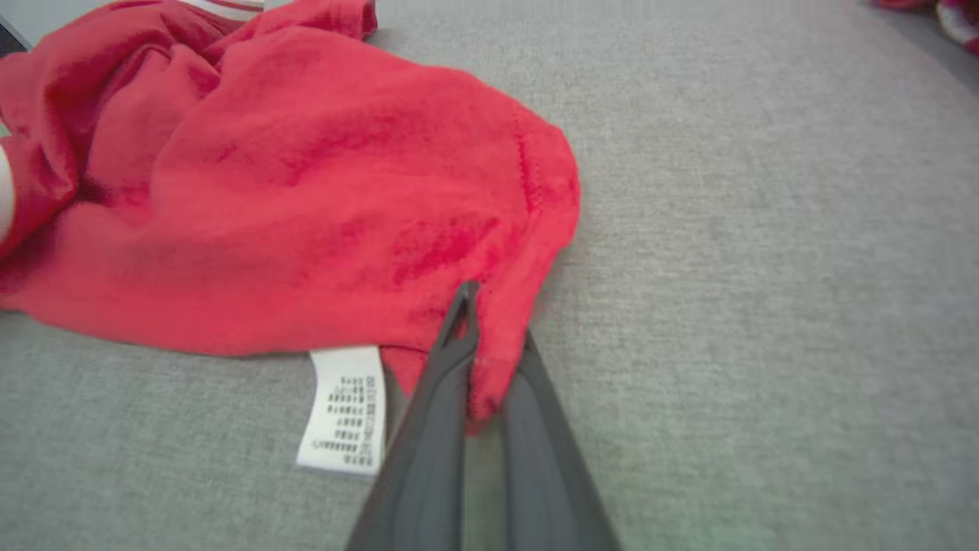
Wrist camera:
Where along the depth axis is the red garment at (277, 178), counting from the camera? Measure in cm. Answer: 12.2
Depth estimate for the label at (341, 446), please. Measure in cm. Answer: 9.3
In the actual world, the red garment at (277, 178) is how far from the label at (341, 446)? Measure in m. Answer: 0.086
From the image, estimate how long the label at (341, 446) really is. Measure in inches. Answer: 1.2
